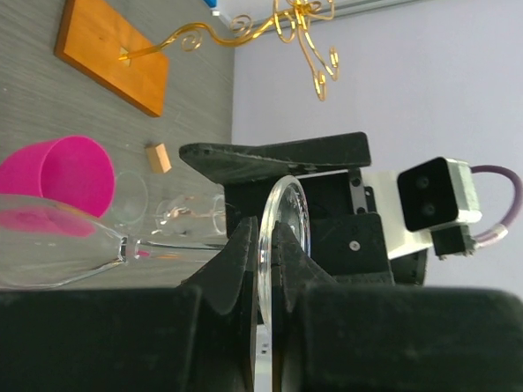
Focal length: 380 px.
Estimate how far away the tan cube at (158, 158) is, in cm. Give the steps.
True span ≈ 5.2 cm
Edge pixels: (154, 145), (163, 172)
Apparent span = √((163 - 154)² + (172 - 145)²) = 28 px
Distance from the camera = focal length × true span / apparent span = 380 × 5.2 / 28 = 70.6 cm
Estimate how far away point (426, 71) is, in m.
0.881
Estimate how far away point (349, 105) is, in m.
0.934
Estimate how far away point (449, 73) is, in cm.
86.1
